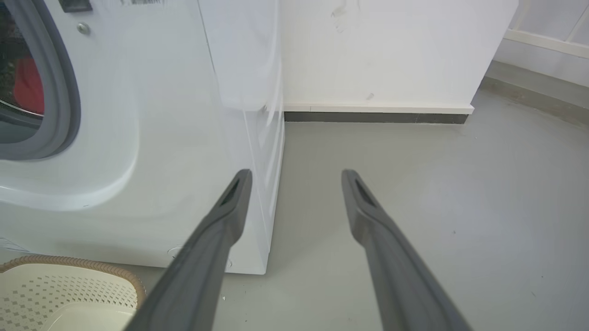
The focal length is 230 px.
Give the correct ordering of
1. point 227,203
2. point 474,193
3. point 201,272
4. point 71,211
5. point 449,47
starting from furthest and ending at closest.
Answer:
point 449,47
point 474,193
point 71,211
point 227,203
point 201,272

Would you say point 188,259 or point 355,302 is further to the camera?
point 355,302

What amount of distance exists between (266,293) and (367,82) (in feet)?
2.301

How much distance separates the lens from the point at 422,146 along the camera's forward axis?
765 mm

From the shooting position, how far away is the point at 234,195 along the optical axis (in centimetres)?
9.2

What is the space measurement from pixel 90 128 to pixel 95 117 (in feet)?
0.073

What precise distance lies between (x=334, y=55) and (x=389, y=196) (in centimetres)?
47.2

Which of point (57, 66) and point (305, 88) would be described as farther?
point (305, 88)

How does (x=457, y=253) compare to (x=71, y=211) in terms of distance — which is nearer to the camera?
(x=71, y=211)

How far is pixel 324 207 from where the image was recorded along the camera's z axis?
0.598 meters

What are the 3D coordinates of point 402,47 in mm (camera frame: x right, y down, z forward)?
(341, -358, 695)

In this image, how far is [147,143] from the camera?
22.0 cm

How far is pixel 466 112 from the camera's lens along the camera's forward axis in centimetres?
80.8

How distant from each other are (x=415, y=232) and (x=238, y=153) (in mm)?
487

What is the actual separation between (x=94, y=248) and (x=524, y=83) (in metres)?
1.650

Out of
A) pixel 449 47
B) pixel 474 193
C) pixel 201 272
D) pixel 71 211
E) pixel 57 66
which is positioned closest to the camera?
pixel 201 272

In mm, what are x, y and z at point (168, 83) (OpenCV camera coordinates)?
(-99, -62, 177)

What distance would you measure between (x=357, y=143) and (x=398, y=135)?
0.158 metres

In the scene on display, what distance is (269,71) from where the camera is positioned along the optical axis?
1.456ft

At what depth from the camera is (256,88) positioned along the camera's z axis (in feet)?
1.075

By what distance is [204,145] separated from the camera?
8.63 inches

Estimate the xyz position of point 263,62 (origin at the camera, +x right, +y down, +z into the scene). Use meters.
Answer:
(-0.049, -0.168, 0.379)

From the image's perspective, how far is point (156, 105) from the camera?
191mm
